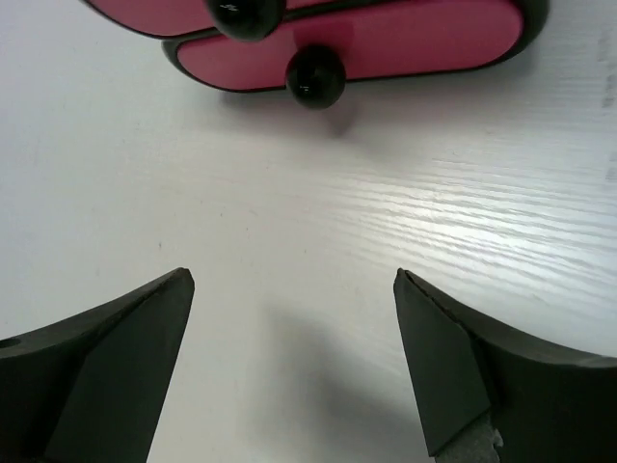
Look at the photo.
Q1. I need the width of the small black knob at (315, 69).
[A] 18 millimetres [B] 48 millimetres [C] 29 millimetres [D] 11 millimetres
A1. [C]

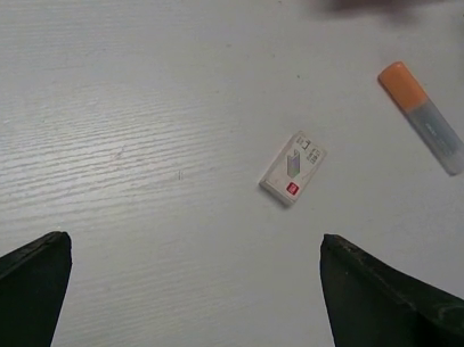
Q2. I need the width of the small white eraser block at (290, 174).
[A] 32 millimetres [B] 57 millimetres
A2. [A]

